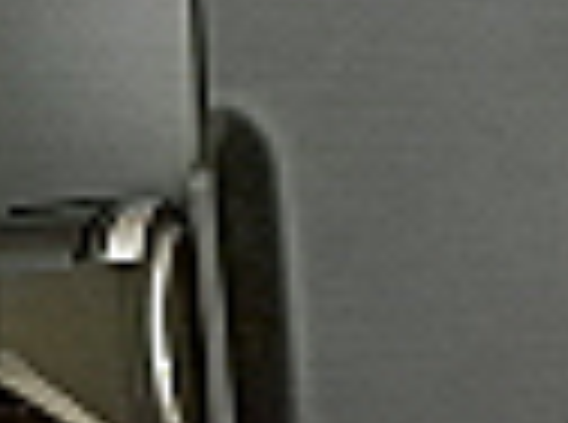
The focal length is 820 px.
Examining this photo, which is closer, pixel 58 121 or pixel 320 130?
pixel 320 130

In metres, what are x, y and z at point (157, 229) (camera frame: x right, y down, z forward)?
(-0.053, 0.008, 0.336)

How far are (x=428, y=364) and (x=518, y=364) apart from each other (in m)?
0.039

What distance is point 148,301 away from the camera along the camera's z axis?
324mm

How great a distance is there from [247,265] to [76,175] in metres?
0.124

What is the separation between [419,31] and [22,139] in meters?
0.233

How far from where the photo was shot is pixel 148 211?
0.342 m

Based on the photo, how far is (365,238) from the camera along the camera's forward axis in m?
0.399

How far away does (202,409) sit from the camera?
1.195ft

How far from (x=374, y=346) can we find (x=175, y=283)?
0.346 ft

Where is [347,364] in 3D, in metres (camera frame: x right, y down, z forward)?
(0.028, 0.072, 0.391)

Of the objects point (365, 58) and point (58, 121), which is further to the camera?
point (58, 121)

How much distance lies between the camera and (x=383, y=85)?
0.411 meters

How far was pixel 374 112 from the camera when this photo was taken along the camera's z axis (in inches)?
16.10

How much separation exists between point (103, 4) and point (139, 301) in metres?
0.232

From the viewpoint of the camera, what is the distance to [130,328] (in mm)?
319

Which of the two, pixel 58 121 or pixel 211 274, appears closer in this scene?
pixel 211 274

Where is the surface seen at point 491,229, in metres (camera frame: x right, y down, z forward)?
(0.093, 0.008, 0.396)

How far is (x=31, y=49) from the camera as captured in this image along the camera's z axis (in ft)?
1.596

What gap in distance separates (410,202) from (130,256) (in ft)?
0.471

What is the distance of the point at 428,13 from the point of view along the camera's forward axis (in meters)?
0.414
